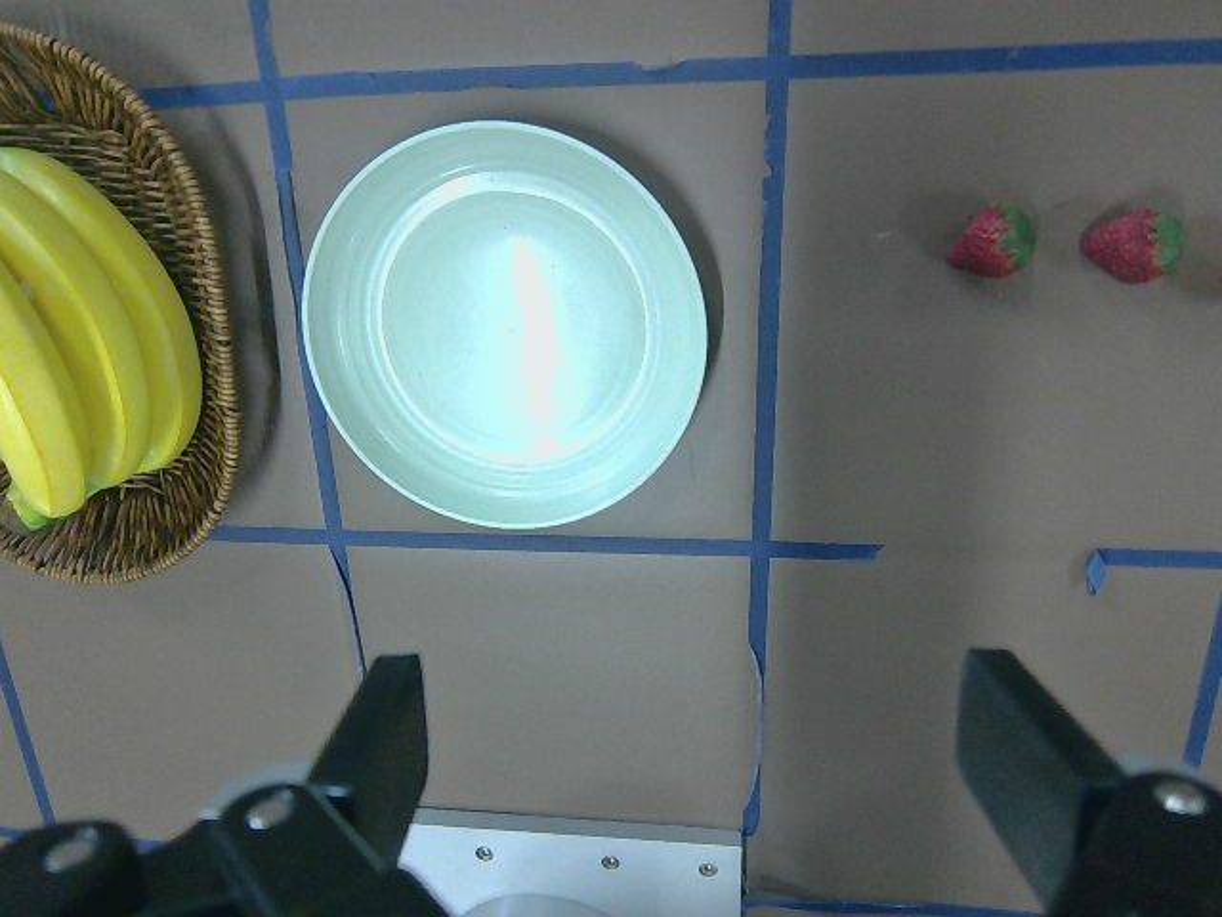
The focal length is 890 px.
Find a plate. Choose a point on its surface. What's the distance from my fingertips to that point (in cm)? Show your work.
Where the fingertips would meet: at (690, 671), depth: about 15.9 cm
Plate: at (506, 325), depth: about 44.6 cm
Forward = object depth - fingertip depth = 44.6 - 15.9 = 28.7 cm
Right of the fingertips: about -7.1 cm
Down from the fingertips: about -10.3 cm
Straight-line distance = sqrt(forward^2 + right^2 + down^2) = sqrt(28.7^2 + (-7.1)^2 + (-10.3)^2) = 31.3 cm
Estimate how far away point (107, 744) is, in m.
0.588
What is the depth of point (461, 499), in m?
0.468
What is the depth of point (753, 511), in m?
0.472
